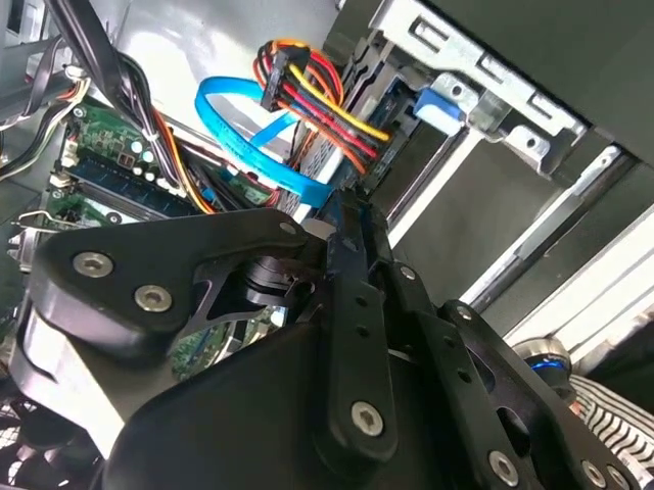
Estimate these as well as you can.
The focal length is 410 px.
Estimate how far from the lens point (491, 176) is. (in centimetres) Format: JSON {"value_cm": 23.2}
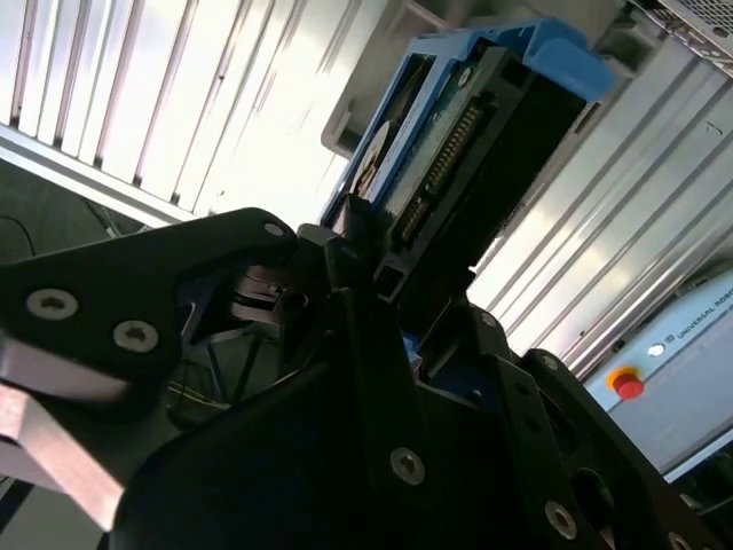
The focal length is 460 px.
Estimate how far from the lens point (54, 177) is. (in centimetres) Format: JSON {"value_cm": 45.4}
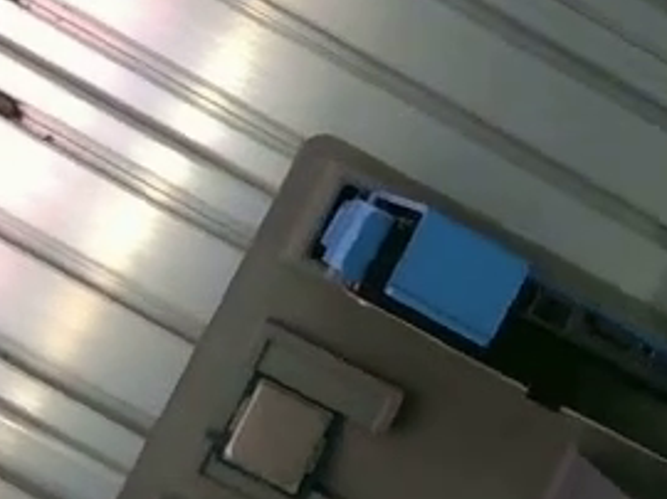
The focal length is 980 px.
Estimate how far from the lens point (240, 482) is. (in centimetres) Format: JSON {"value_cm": 36.1}
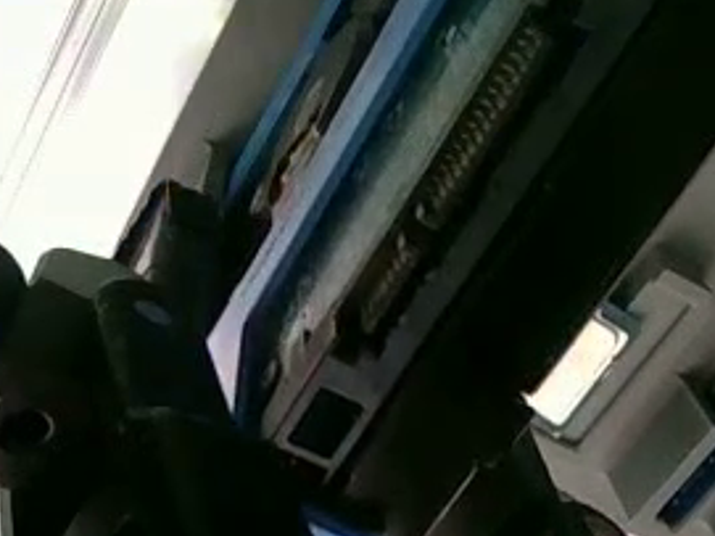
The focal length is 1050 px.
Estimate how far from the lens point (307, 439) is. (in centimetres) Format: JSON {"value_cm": 11.1}
